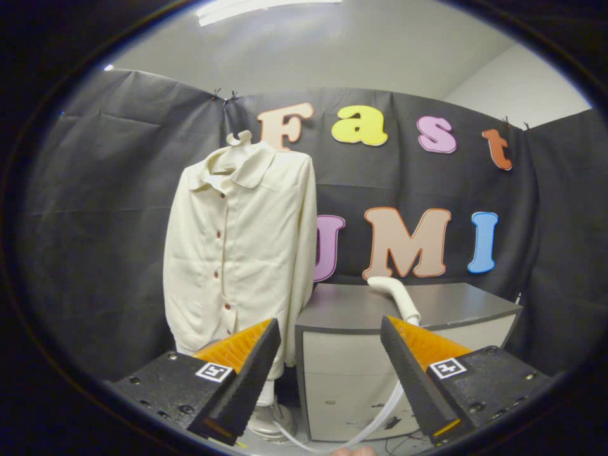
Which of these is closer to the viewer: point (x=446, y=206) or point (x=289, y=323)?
point (x=289, y=323)

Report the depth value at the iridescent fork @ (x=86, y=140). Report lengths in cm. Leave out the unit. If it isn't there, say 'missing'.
missing

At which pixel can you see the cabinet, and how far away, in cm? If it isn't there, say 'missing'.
(x=368, y=367), 31.7 centimeters

